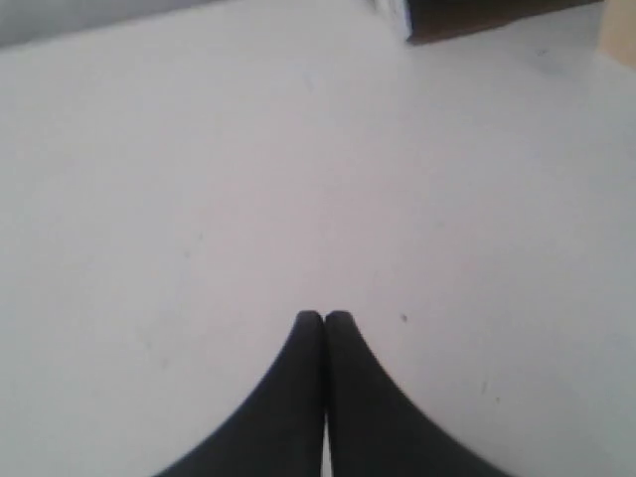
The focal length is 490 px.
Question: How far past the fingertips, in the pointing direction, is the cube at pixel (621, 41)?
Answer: 13.3 in

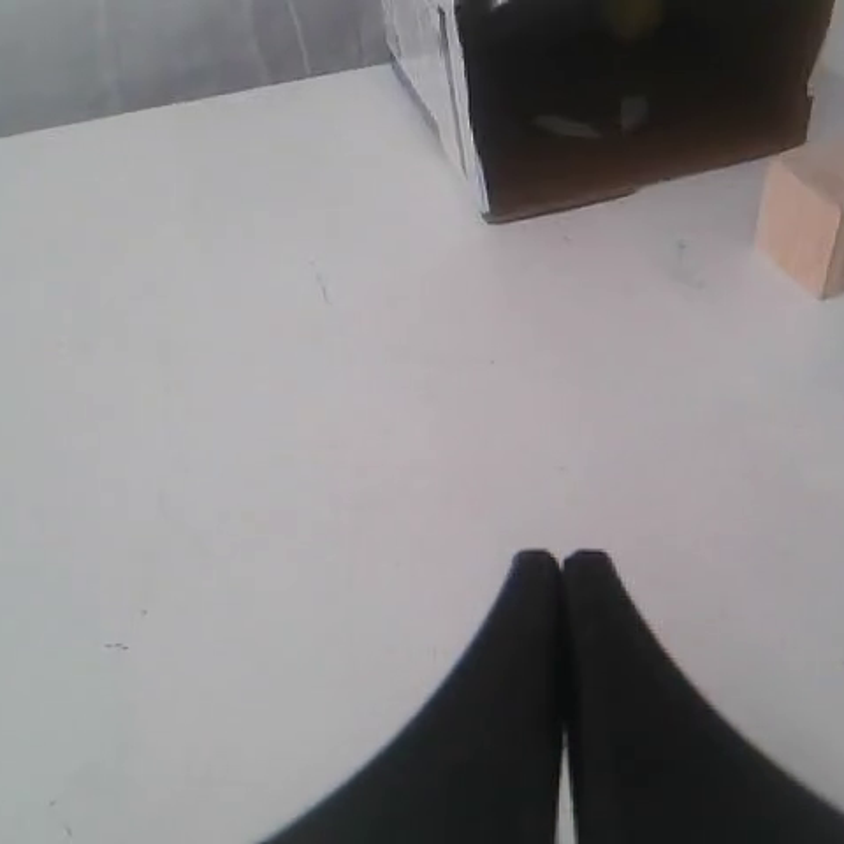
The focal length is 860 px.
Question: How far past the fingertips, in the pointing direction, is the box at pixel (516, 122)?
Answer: 17.4 in

